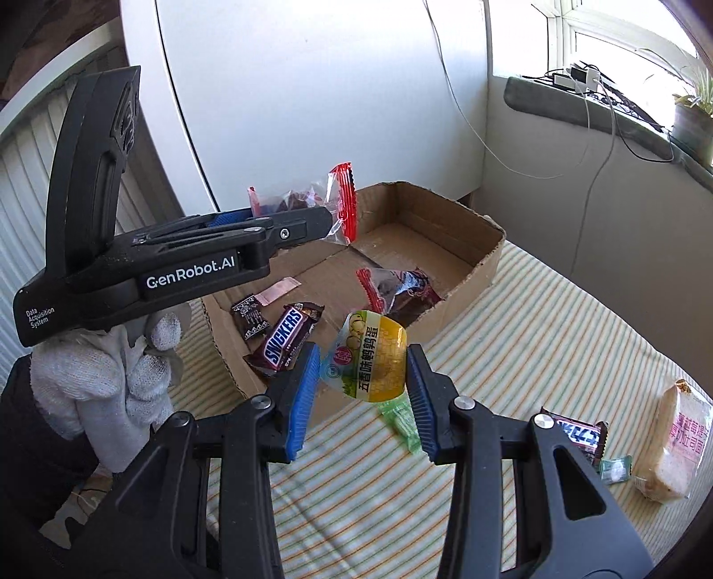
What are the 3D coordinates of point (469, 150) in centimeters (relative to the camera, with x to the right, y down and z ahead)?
(26.5, -31.0, 56.1)

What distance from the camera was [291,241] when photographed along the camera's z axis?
0.473ft

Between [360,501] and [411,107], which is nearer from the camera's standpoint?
[360,501]

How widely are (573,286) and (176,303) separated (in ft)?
1.173

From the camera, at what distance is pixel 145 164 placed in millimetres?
285

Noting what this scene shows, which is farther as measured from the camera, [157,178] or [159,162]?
[157,178]

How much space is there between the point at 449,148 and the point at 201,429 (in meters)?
0.605

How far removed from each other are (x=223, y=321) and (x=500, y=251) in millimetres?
267

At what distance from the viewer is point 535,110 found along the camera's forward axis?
0.413 m

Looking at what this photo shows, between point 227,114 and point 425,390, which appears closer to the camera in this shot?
point 425,390

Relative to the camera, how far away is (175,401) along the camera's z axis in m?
0.207

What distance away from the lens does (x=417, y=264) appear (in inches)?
11.71

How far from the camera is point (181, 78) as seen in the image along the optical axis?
18.6cm

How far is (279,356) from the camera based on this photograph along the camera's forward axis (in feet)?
0.710

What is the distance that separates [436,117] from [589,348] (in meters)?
0.463

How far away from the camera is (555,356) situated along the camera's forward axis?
0.199m

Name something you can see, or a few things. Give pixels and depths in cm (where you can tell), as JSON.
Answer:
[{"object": "yellow-green quail egg packet", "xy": [369, 361], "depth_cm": 11.3}, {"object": "small green sweet", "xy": [616, 470]}, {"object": "green candy", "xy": [403, 421], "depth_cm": 18.2}, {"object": "wrapped bread slice pack", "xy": [672, 446]}, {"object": "striped cloth", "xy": [534, 334], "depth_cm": 22.0}, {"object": "box", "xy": [485, 263], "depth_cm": 20.7}]

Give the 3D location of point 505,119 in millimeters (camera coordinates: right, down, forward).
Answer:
(342, -378, 490)
